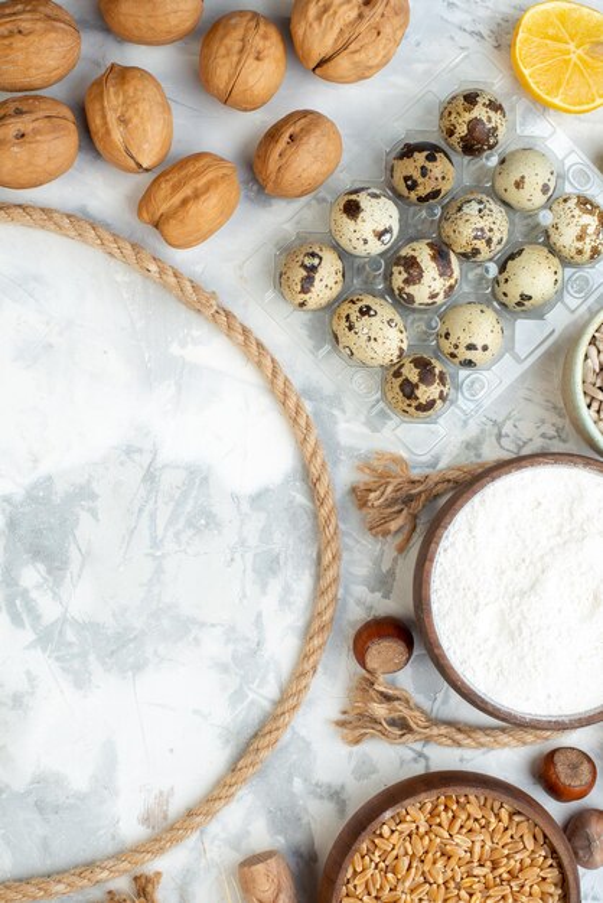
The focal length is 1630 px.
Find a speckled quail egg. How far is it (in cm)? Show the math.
Position in the image: (370, 331)
Opposite edges: (338, 306), (403, 355)
Apparent size = sqrt((403 - 338)^2 + (355 - 306)^2) = 81 px
Physical size ≈ 3.0 cm
Distance from the camera = focal length * physical size / apparent size = 1630 * 3.0 / 81 = 60.4 cm
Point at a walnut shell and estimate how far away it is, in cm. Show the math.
Position in the image: (129, 119)
Opposite edges: (111, 64), (146, 170)
Apparent size = sqrt((146 - 111)^2 + (170 - 64)^2) = 112 px
Physical size ≈ 4.1 cm
Distance from the camera = focal length * physical size / apparent size = 1630 * 4.1 / 112 = 59.7 cm
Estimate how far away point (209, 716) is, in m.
0.631
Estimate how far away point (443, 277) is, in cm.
60.7
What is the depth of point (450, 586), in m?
0.601
